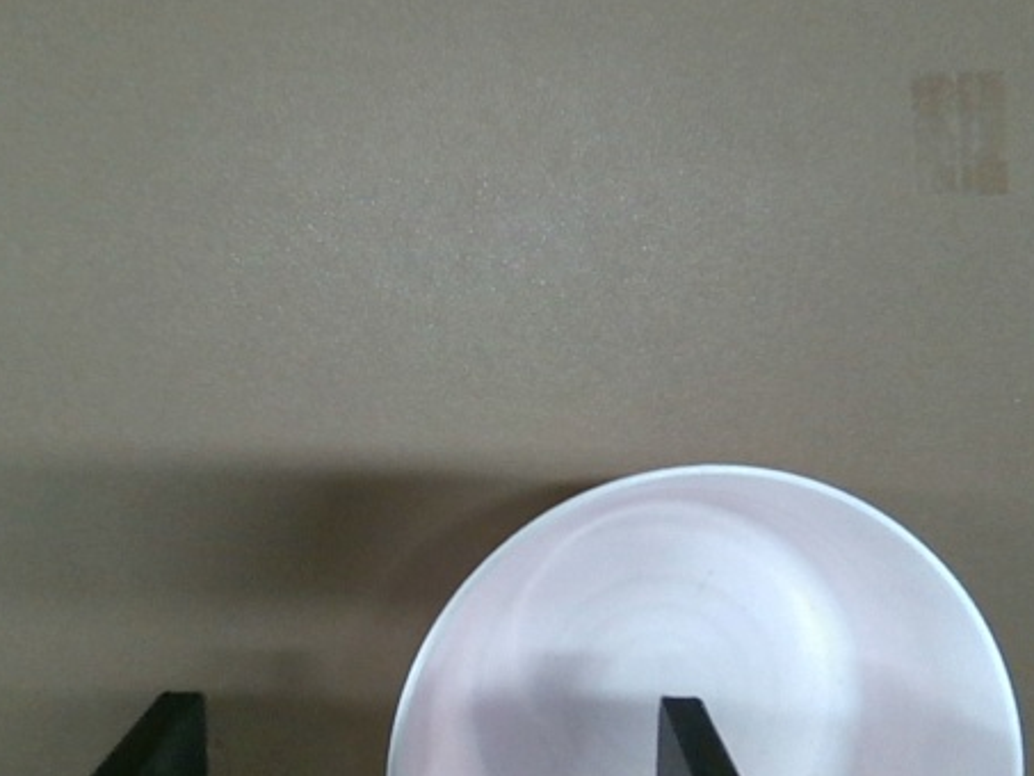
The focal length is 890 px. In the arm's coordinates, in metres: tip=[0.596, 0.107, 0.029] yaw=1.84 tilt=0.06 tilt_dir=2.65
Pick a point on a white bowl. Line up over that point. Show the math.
White bowl: pixel (747, 589)
Spot straight below the gripper: (435, 682)
Offset right in the picture ≈ 0.071 m
Offset up in the picture ≈ 0.014 m
Picture right, in the arm's axes = (cos(yaw), sin(yaw)) = (cos(1.84), sin(1.84)) = (-0.266, 0.964)
Picture up, in the arm's axes = (-sin(yaw), cos(yaw)) = (-0.964, -0.266)
Move = offset right * picture right + offset up * picture up = 0.071 * (-0.266, 0.964) + 0.014 * (-0.964, -0.266) = (-0.032, 0.065) m
Goal = tip + move = (0.596, 0.107) + (-0.032, 0.065) = (0.564, 0.172) m
Distance to move = sqrt((-0.032)^2 + 0.065^2) = 0.072 m
Lined up to begin with (within 0.02 m)? 0.072 >= 0.02, so no
